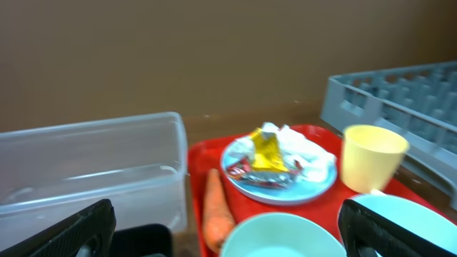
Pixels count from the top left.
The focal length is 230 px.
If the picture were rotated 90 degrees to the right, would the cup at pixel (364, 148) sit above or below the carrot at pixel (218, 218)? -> Below.
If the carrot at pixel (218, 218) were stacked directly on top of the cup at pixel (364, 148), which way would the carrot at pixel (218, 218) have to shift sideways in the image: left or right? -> Right.
